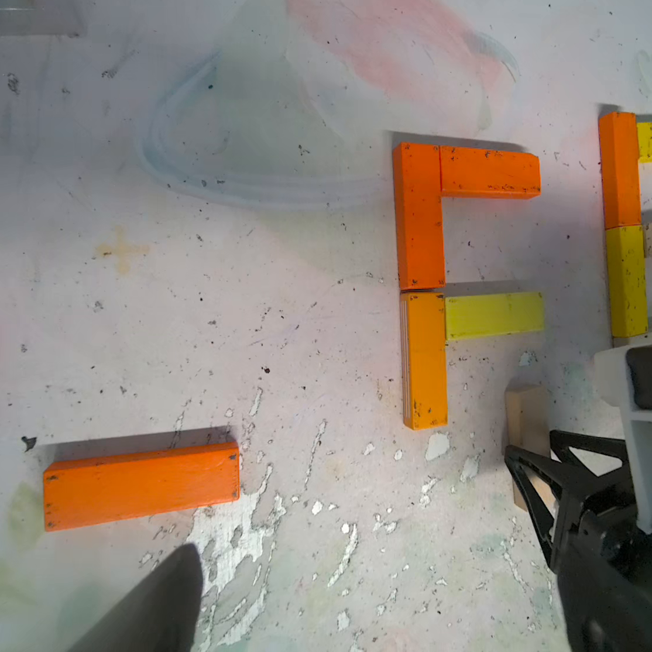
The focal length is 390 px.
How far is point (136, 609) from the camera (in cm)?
7.2
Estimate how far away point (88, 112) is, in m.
0.201
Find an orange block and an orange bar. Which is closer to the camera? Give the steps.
Orange block: pixel (100, 489), depth ≈ 19.8 cm
Orange bar: pixel (479, 172), depth ≈ 27.7 cm
Depths: 19.8 < 27.7
Closer to the camera: orange block
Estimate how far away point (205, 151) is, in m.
0.223
